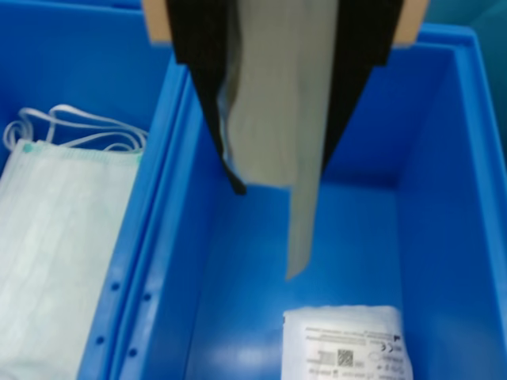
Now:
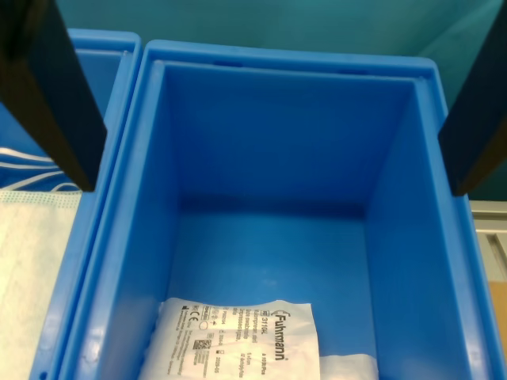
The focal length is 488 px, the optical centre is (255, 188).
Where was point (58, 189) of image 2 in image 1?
[110, 149]
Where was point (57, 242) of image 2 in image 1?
[109, 196]
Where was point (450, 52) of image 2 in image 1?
[487, 35]
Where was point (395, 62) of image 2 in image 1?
[438, 31]
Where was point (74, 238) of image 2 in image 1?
[139, 173]
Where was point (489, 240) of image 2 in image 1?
out of view
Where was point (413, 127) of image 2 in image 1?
[452, 94]
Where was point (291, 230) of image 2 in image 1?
[326, 197]
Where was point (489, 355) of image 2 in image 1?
out of view
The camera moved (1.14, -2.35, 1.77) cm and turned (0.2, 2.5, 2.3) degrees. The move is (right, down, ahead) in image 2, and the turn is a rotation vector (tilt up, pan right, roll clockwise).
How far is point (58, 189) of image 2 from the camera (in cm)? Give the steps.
Match in image 1: (110, 149)
Lens distortion: small
With the camera's turn undone = (110, 149) rotated by (-0.2, -2.5, -2.3) degrees = (85, 157)
Disparity in y = 157 − 189 = -32 px
Pixels from centre = 157 − 188 = -31 px
Depth = (focal length × move down − pixels from centre × move ahead) ÷ disparity = (488 × (-2.35) − (-31) × 1.77) ÷ (-32) = (-1146.8 − (-54.87)) ÷ (-32) = -1091.93 ÷ (-32) = 34.1 cm
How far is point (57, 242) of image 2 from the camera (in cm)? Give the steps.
Match in image 1: (109, 196)
Lens distortion: small
With the camera's turn undone = (109, 196) rotated by (-0.2, -2.5, -2.3) degrees = (86, 204)
Disparity in y = 204 − 242 = -38 px
Pixels from centre = 204 − 188 = 16 px
Depth = (focal length × move down − pixels from centre × move ahead) ÷ disparity = (488 × (-2.35) − 16 × 1.77) ÷ (-38) = (-1146.8 − 28.32) ÷ (-38) = -1175.12 ÷ (-38) = 30.9 cm
